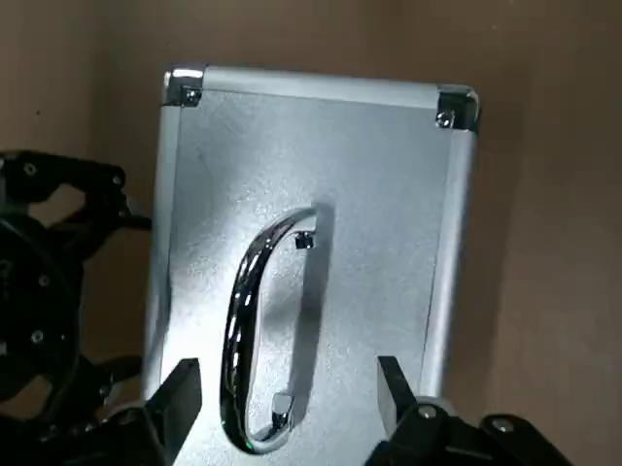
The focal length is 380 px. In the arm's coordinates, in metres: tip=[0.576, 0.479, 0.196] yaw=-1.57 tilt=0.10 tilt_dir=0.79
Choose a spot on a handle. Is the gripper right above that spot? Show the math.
Handle: pixel (255, 320)
Spot straight below the gripper: (301, 336)
Gap right in the image ≈ -0.017 m
Gap up in the image ≈ 0.016 m
Image right, in the arm's axes = (cos(yaw), sin(yaw)) = (cos(-1.57), sin(-1.57)) = (0.001, -1.000)
Image up, in the arm's axes = (-sin(yaw), cos(yaw)) = (1.000, 0.001)
Move = gap right × image right + gap up × image up = -0.017 × (0.001, -1.000) + 0.016 × (1.000, 0.001) = (0.016, 0.017) m
New position = tip + move = (0.576, 0.479) + (0.016, 0.017) = (0.592, 0.496) m
Length of the move = √(0.016² + 0.017²) = 0.023 m
Lined up (within 0.02 m)? 0.023 ≥ 0.02, so no
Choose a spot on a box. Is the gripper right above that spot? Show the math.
Box: pixel (311, 194)
Spot straight below the gripper: (301, 336)
Gap right in the image ≈ 0.006 m
Gap up in the image ≈ 0.073 m
Image right, in the arm's axes = (cos(yaw), sin(yaw)) = (cos(-1.57), sin(-1.57)) = (0.001, -1.000)
Image up, in the arm's axes = (-sin(yaw), cos(yaw)) = (1.000, 0.001)
Move = gap right × image right + gap up × image up = 0.006 × (0.001, -1.000) + 0.073 × (1.000, 0.001) = (0.073, -0.006) m
New position = tip + move = (0.576, 0.479) + (0.073, -0.006) = (0.649, 0.473) m
Length of the move = √(0.073² + (-0.006)²) = 0.073 m
Lined up (within 0.02 m)? 0.073 ≥ 0.02, so no
